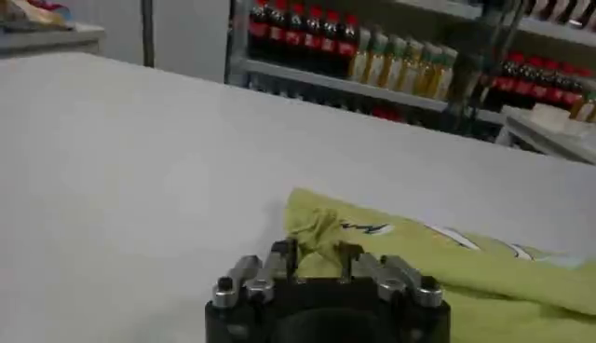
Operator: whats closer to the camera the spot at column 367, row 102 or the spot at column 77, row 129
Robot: spot at column 77, row 129
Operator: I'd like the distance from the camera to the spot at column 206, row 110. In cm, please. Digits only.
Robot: 46.8
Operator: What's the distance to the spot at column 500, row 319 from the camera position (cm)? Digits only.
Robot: 20.7
